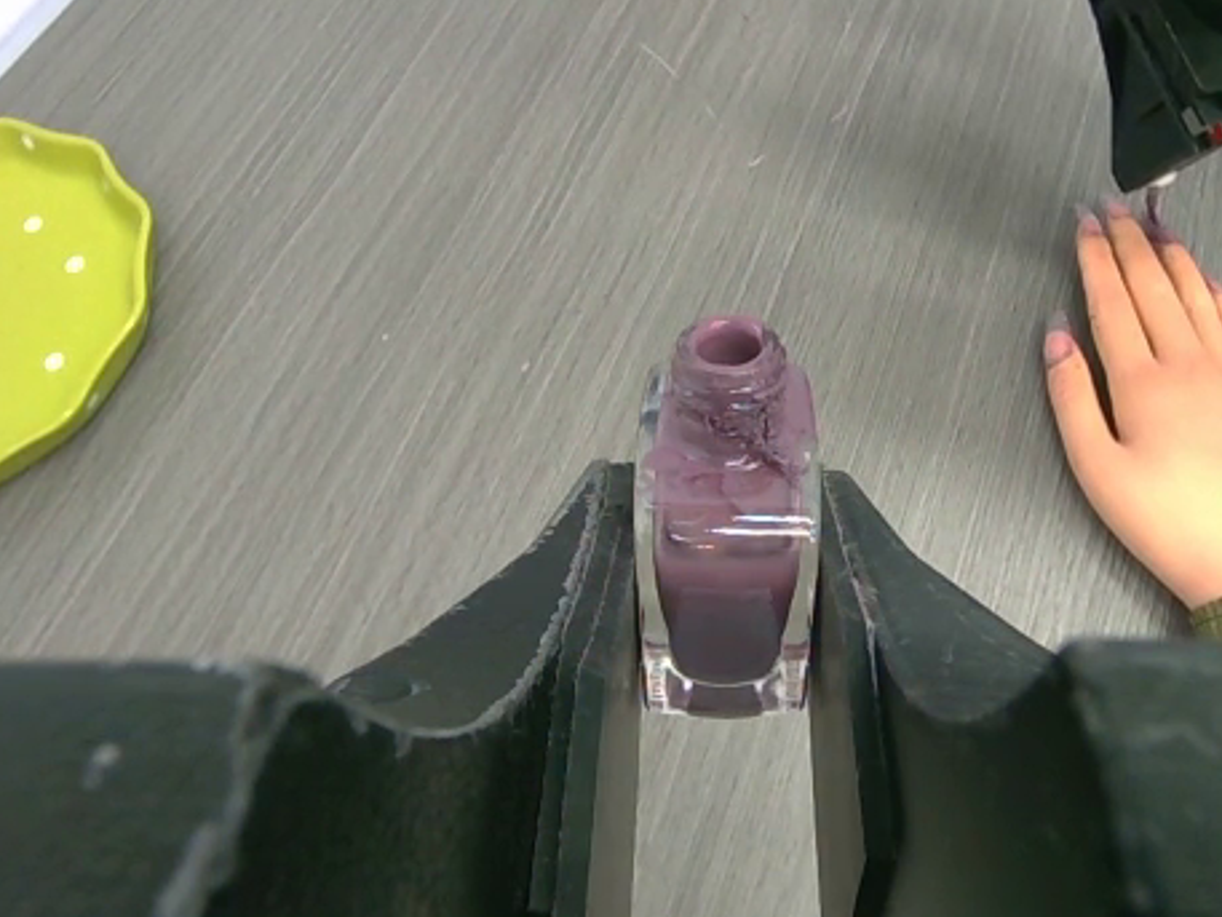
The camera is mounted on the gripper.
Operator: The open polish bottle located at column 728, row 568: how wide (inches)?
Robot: 0.7 in
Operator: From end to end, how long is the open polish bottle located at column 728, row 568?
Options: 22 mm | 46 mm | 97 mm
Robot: 46 mm
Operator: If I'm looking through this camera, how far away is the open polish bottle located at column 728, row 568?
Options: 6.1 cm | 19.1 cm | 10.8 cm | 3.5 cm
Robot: 10.8 cm
